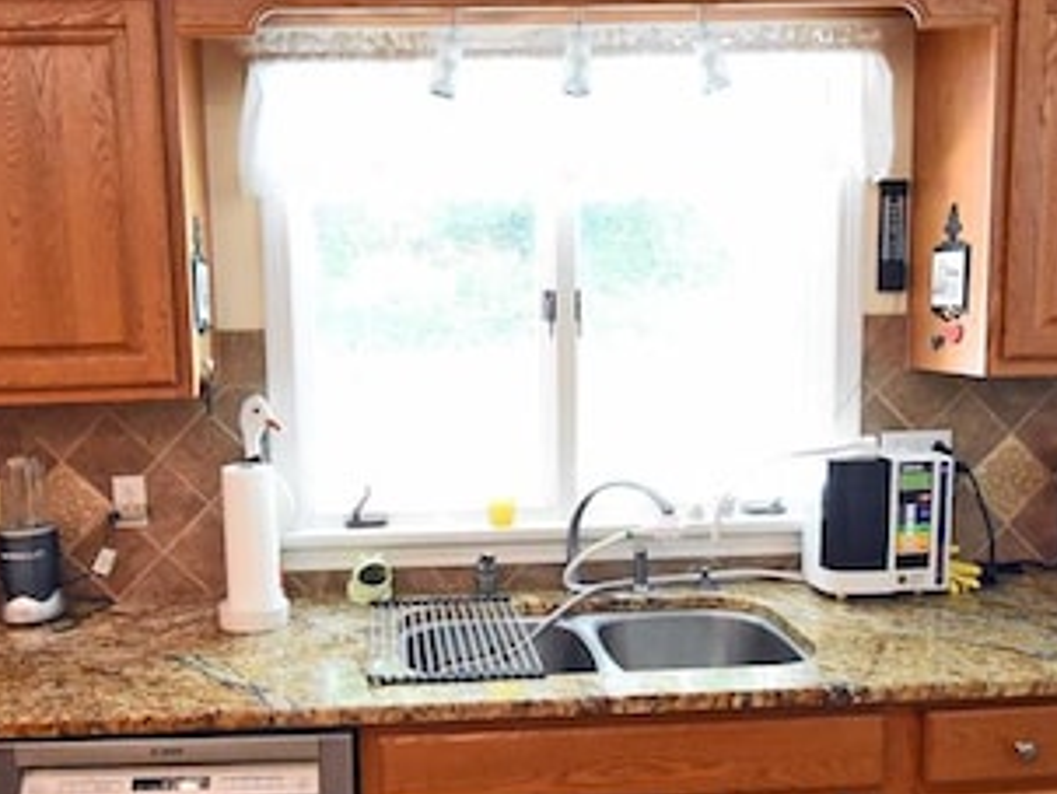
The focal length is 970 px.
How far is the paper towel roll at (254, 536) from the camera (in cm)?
197.0
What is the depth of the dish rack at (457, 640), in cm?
192.1
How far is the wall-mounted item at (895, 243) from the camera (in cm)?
224.2
